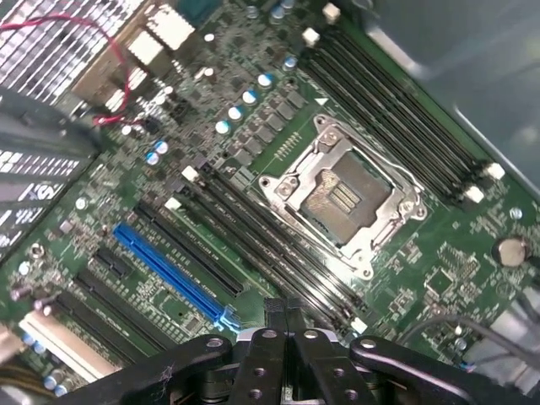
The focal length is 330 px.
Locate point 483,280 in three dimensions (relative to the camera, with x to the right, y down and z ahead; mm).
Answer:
(157, 54, 240)

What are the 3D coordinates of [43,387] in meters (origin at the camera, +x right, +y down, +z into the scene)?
(-0.156, 0.125, 0.227)

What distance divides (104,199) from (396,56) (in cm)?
22.3

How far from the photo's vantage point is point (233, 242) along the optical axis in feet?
0.76

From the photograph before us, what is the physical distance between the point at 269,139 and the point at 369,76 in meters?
0.08

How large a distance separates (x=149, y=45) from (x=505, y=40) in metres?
0.19

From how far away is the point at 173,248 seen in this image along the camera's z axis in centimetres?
22.9

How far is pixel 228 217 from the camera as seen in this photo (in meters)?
0.23

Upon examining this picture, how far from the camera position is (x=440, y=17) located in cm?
17.4

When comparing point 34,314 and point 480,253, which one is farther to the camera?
point 480,253

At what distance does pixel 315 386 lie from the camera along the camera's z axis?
81 millimetres

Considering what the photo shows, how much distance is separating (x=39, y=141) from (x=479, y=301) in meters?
0.30

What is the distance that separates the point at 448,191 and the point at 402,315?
0.10m

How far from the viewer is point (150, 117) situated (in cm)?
20.8

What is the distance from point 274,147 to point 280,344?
0.15 meters

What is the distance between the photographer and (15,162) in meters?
0.16

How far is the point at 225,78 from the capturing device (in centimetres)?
22.5

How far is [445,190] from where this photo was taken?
0.23 meters

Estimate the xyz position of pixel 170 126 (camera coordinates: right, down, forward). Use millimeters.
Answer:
(-67, -54, 225)
